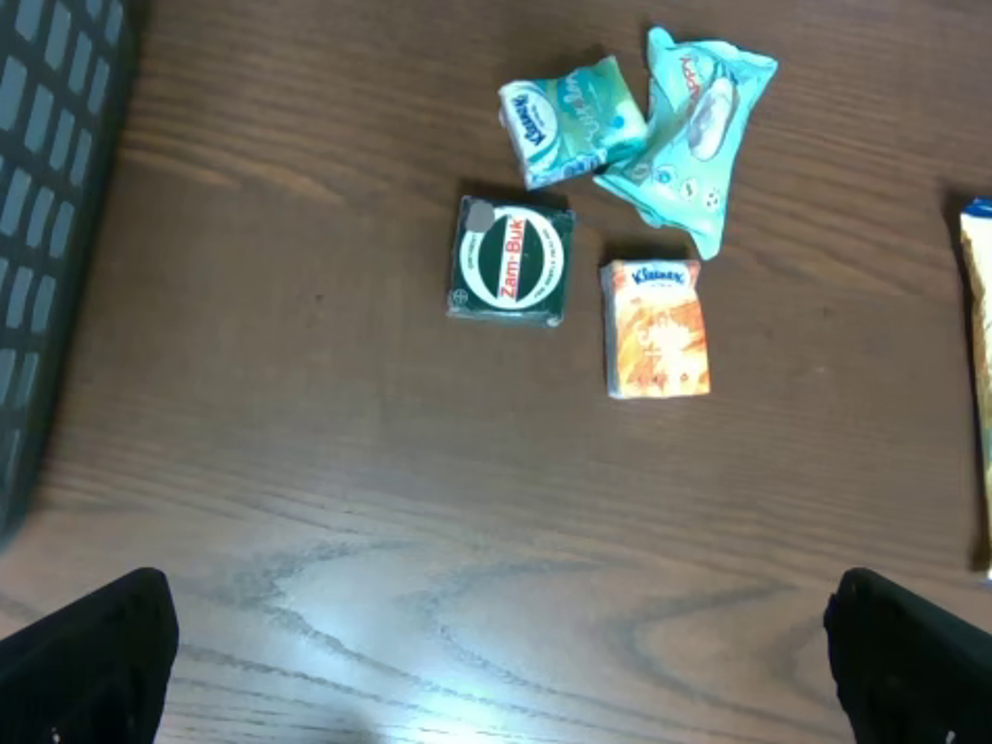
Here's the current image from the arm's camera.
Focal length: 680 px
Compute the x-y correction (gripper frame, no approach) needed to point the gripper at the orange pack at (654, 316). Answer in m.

Right by 0.083 metres, down by 0.059 metres

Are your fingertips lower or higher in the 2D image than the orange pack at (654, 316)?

Lower

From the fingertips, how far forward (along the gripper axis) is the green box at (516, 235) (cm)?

Roughly 28.6 centimetres

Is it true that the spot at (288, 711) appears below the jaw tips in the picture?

Yes

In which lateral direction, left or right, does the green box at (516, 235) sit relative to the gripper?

Right

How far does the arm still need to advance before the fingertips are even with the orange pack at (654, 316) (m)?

Roughly 0.262 metres

